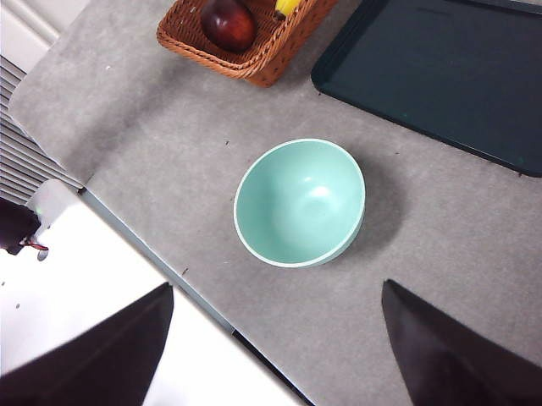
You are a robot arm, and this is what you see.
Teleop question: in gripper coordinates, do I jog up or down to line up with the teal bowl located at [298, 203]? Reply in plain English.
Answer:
In the gripper's frame, the vertical direction toward the teal bowl located at [298, 203] is down.
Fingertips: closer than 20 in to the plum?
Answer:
yes
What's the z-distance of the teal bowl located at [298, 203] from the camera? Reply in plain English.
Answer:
From the look of it, the teal bowl is 14.8 in from the camera.
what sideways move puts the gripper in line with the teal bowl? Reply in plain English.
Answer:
Measured left/right from the fingertips, the teal bowl sits 0.8 in right.
